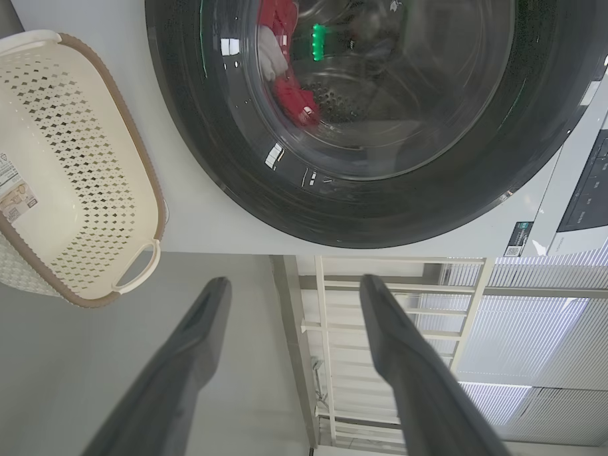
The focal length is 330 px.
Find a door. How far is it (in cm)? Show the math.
Position in the image: (533, 132)
Endpoints: (176, 124), (575, 124)
Apparent span = 575 - 176 = 399 px
Real span ≈ 46.2 cm
Distance from the camera = focal length · real span / apparent span = 330 · 46.2 / 399 = 38.2 cm
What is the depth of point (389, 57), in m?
0.442
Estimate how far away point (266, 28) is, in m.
0.424
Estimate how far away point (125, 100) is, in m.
0.458
